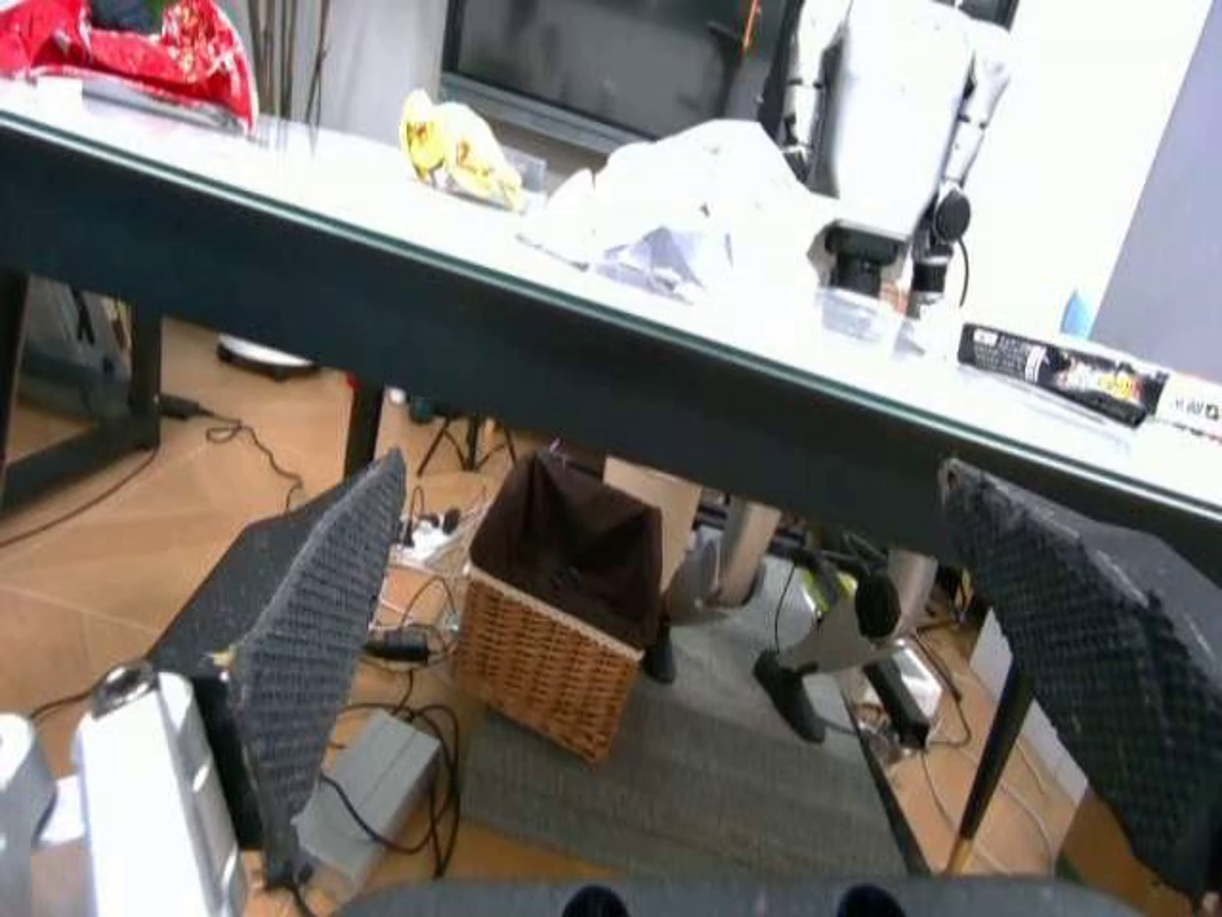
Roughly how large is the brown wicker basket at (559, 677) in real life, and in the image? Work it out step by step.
Actual size ~ 29.1 cm
Opposite edges: (460, 627), (620, 709)
Apparent size = sqrt((620 - 460)**2 + (709 - 627)**2) = 180 px
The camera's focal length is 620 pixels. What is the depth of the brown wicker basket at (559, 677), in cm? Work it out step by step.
Distance = focal length * actual size / apparent size = 620 * 29.1 / 180 = 100.2 cm
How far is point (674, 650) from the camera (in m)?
1.42
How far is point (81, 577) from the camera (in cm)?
125.0
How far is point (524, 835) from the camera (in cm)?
104.3
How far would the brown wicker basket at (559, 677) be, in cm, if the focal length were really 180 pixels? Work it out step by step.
Distance = focal length * actual size / apparent size = 180 * 29.1 / 180 = 29.1 cm
